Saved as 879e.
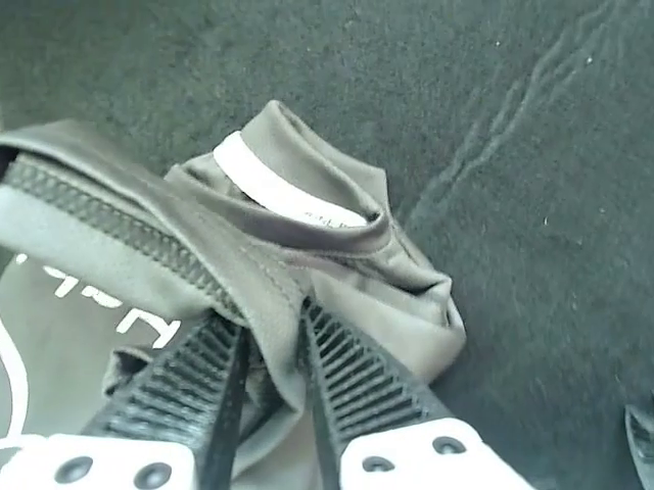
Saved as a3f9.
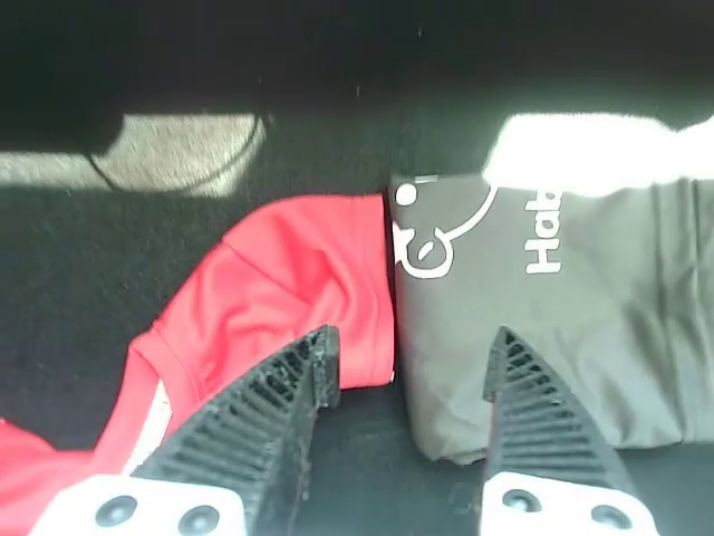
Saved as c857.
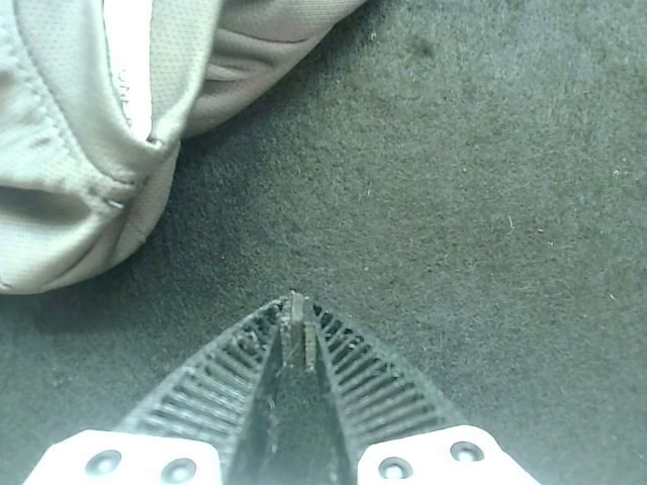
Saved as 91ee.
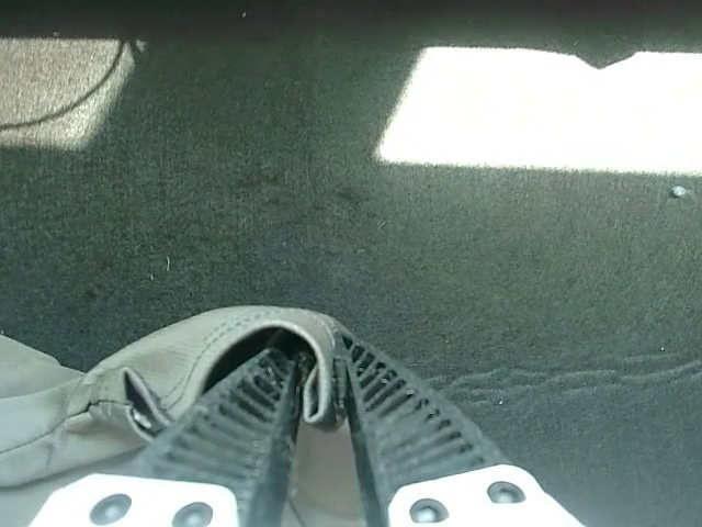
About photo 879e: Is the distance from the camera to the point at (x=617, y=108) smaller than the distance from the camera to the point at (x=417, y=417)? no
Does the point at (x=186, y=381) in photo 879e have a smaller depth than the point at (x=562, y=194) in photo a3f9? yes
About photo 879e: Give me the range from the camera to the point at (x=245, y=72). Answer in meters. approximately 0.184 metres
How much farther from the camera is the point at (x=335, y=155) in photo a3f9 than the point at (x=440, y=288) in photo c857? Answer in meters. 0.164 metres
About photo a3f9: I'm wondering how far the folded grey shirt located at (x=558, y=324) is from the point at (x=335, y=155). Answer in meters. approximately 0.157 metres
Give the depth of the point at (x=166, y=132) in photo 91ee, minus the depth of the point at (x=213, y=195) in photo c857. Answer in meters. 0.101 metres
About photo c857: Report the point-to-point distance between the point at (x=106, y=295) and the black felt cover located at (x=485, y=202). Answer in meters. approximately 0.118 metres
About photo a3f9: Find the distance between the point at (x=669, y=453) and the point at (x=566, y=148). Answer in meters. approximately 0.185 metres
